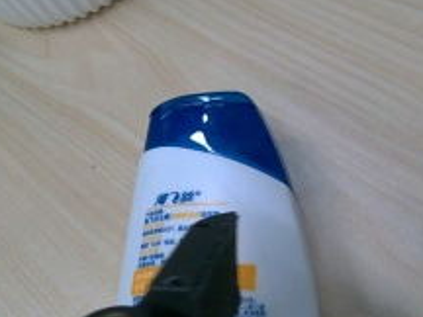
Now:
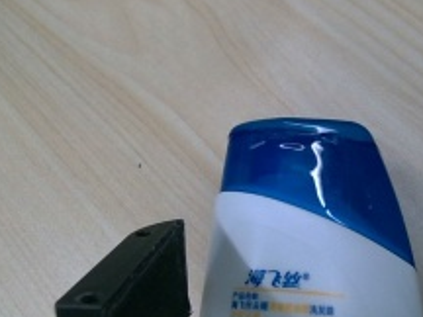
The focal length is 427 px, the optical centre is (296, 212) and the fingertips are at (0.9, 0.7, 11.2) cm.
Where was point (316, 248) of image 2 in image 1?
[205, 174]
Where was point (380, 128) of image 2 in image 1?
[279, 111]
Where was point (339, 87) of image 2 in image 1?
[247, 88]
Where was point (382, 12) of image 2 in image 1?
[278, 32]
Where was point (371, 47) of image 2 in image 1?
[270, 57]
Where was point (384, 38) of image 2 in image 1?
[280, 49]
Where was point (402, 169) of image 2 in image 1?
[296, 137]
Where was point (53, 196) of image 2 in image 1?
[25, 199]
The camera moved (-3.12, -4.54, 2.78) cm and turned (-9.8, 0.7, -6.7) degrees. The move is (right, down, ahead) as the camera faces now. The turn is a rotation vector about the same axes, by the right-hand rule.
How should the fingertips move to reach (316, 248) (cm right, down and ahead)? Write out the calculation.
Same point in image 1: (205, 174)
Lens distortion: small
Without the rotation = (205, 174) rotated by (9.8, -0.7, 6.7) degrees = (206, 87)
Disparity in y = 87 - 248 = -161 px
Pixels from centre = 87 - 212 = -125 px
Depth = (focal length × move down - pixels from centre × move ahead) / disparity = (427 × (-4.54) - (-125) × 2.78) / (-161) = (-1938.58 - (-347.5)) / (-161) = -1591.08 / (-161) = 9.9 cm
Right of the camera = (x - centre x) × depth / focal length = (316 - 296) × 9.9 / 427 = 0.5 cm
Down from the camera = (y - centre y) × depth / focal length = (248 - 212) × 9.9 / 427 = 0.8 cm
From the fingertips = (right, down, depth) - fingertips = (0.5, 0.8, 9.9) - (0.9, 0.7, 11.2) = (-0.4, 0.1, -1.3) cm
Between the fingers? yes
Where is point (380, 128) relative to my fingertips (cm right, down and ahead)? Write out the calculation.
Same point in image 1: (279, 111)
Lens distortion: small
Without the rotation = (279, 111) rotated by (9.8, -0.7, 6.7) degrees = (290, 28)
Disparity in y = 28 - 128 = -100 px
Pixels from centre = 28 - 212 = -184 px
Depth = (focal length × move down - pixels from centre × move ahead) / disparity = (427 × (-4.54) - (-184) × 2.78) / (-100) = (-1938.58 - (-511.52)) / (-100) = -1427.06 / (-100) = 14.3 cm
Right of the camera = (x - centre x) × depth / focal length = (380 - 296) × 14.3 / 427 = 2.8 cm
Down from the camera = (y - centre y) × depth / focal length = (128 - 212) × 14.3 / 427 = -2.8 cm
From the fingertips = (right, down, depth) - fingertips = (2.8, -2.8, 14.3) - (0.9, 0.7, 11.2) = (1.9, -3.5, 3.1) cm
Between the fingers? no
